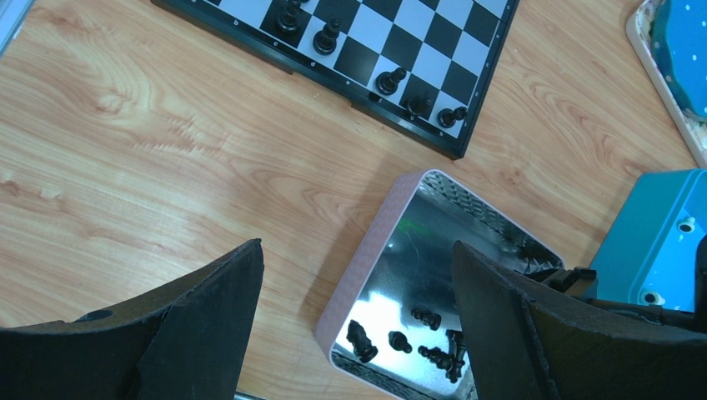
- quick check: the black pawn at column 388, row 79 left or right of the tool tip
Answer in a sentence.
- To line up with the black pawn at column 388, row 79, the gripper must shift right.
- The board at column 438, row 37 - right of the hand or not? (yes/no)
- yes
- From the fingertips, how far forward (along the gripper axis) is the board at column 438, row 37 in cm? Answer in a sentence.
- Looking down the gripper's axis, the fingertips are behind the board at column 438, row 37 by 24.0 cm.
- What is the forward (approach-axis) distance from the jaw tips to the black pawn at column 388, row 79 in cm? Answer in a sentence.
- Moving straight along its axis, the tool tip reaches the level of the black pawn at column 388, row 79 after 18.5 cm.
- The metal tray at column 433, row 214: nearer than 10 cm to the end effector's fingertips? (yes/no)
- no
